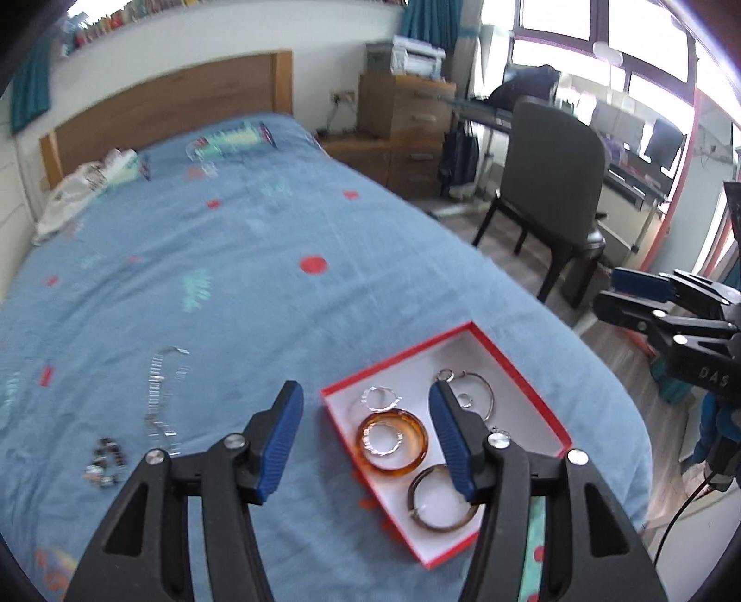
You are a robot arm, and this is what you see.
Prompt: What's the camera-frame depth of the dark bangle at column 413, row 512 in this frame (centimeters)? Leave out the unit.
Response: 21.8

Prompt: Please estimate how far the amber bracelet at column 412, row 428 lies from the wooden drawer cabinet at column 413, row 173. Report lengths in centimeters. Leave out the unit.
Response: 171.8

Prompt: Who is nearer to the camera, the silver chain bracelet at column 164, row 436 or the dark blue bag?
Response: silver chain bracelet

